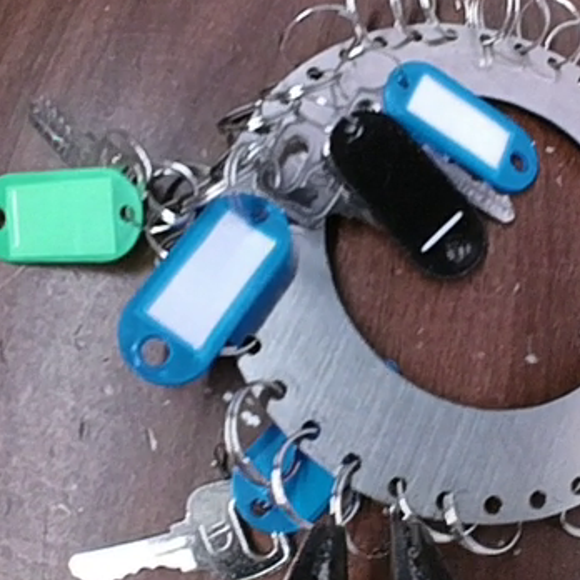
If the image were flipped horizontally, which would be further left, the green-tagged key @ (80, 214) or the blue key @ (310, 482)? The blue key.
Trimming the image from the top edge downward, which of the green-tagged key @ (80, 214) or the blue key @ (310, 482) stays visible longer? The blue key.
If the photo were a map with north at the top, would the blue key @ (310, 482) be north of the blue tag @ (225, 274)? No.
